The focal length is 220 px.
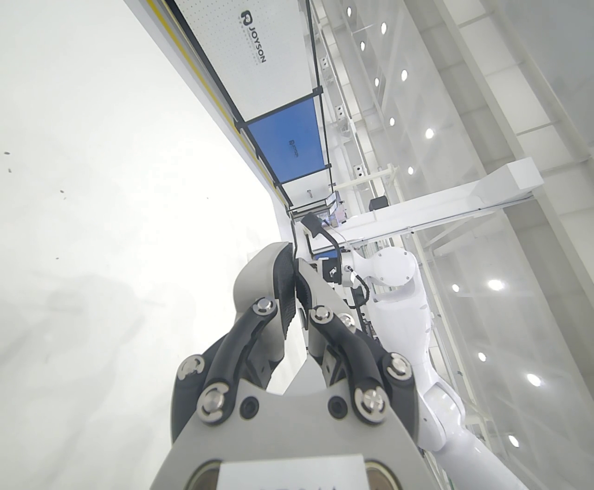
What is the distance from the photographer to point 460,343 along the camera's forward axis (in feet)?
15.826

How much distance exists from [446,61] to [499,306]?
14.989 ft

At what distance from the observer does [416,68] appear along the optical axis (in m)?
4.192

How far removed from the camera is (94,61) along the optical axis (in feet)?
0.638

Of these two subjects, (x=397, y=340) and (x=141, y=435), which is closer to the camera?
(x=141, y=435)

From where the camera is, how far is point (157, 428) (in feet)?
0.543

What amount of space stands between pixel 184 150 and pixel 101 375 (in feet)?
0.969

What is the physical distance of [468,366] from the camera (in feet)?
15.393

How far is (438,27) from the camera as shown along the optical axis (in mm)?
3607

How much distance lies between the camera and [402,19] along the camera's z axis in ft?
13.394

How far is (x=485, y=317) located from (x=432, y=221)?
2.239 metres

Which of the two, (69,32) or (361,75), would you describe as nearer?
(69,32)

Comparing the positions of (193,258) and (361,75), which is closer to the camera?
(193,258)

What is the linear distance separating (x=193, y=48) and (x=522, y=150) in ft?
14.422

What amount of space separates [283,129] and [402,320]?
2570 millimetres

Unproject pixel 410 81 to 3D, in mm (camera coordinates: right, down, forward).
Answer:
(2494, -3815, 4440)

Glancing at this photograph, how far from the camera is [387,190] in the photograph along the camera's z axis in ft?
18.375

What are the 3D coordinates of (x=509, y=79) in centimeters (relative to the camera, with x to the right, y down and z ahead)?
(324.8, -271.5, 300.3)

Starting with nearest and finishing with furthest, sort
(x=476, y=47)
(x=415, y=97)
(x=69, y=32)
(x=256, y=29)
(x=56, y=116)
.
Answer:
1. (x=56, y=116)
2. (x=69, y=32)
3. (x=256, y=29)
4. (x=476, y=47)
5. (x=415, y=97)

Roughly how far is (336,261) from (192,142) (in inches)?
12.76

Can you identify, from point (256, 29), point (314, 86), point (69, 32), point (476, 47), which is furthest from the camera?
point (476, 47)

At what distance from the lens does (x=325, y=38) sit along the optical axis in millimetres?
5789

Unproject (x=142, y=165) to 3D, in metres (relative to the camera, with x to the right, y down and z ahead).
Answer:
(-0.166, -0.101, 0.225)
